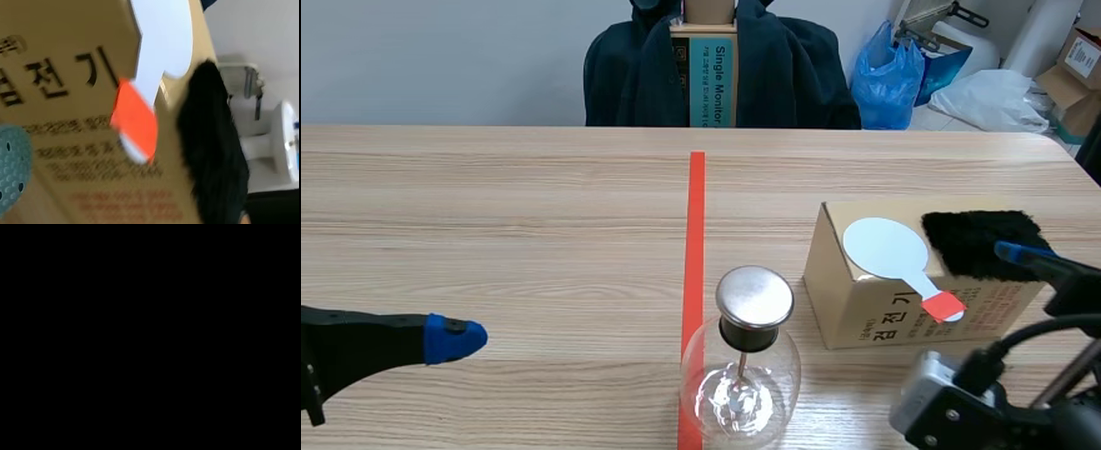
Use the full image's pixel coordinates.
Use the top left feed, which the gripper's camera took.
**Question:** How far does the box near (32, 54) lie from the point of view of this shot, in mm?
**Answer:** Close to 165mm.

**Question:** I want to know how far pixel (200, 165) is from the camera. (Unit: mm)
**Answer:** 169mm.

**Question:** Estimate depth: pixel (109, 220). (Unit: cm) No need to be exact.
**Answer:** Its depth is about 22cm.

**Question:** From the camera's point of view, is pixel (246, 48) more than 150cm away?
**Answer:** yes

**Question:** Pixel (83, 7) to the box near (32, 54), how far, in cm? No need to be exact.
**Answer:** They're about 4cm apart.

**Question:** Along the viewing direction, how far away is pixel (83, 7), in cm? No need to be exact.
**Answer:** I'd say 14cm.

